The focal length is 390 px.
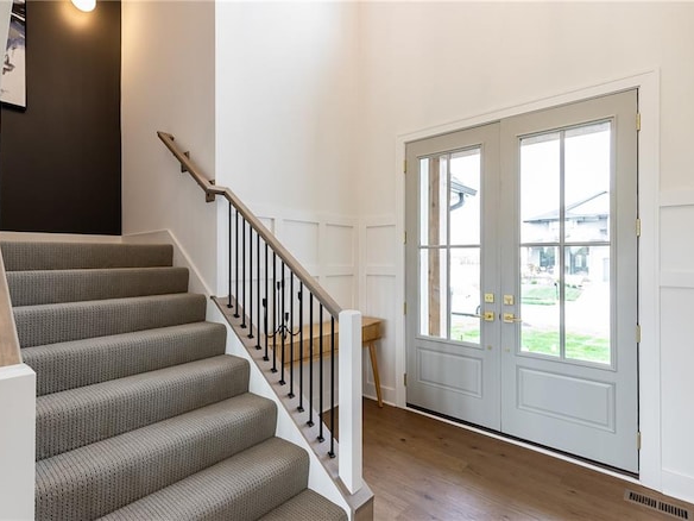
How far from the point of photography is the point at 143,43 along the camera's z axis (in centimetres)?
319

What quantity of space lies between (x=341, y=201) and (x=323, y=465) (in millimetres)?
2287

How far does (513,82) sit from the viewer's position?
284 centimetres

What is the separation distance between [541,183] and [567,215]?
0.28 meters

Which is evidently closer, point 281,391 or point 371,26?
point 281,391

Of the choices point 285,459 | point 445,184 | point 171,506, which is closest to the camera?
point 171,506

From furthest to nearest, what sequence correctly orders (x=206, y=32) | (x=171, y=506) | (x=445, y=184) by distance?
1. (x=445, y=184)
2. (x=206, y=32)
3. (x=171, y=506)

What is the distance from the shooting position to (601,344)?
2.51 metres

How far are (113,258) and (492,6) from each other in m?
3.30

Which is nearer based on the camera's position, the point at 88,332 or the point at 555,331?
the point at 88,332

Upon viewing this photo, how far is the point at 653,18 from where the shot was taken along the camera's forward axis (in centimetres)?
233

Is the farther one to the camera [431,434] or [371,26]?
[371,26]

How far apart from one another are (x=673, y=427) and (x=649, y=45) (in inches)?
87.8

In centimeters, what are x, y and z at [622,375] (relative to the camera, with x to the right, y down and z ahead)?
(169, 71, 242)

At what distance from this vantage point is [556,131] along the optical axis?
8.72ft

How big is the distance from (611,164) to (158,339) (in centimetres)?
289

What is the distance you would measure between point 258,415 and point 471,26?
316 centimetres

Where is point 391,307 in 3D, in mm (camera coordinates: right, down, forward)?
(400, 423, 3504)

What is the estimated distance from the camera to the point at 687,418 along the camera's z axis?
2215mm

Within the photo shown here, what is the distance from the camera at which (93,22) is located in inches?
127

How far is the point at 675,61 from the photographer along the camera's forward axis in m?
2.26

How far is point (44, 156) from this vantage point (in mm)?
3014

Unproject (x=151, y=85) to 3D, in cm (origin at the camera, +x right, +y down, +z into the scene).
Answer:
(-158, -142, 309)
